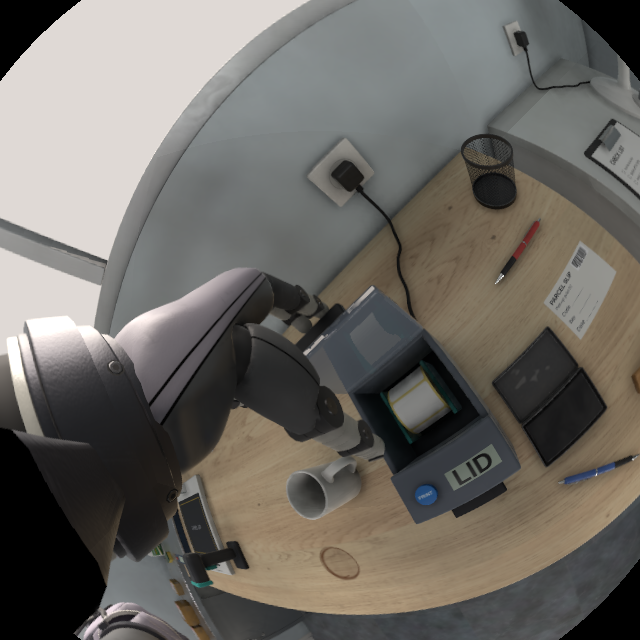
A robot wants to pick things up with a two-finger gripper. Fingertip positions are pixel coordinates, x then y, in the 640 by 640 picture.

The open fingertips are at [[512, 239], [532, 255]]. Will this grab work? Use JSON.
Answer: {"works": true}

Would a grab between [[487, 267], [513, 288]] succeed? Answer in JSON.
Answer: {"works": false, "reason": "off_balance"}

